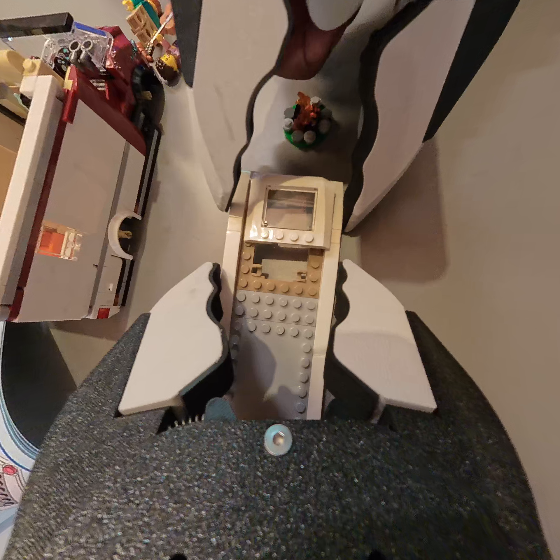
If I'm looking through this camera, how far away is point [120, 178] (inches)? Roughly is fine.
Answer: Looks like 6 inches.
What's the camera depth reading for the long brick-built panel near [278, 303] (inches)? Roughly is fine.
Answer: 5 inches from the camera.
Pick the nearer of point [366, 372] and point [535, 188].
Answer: That would be point [366, 372].
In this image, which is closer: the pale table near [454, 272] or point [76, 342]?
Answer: The pale table near [454, 272] is the nearer one.
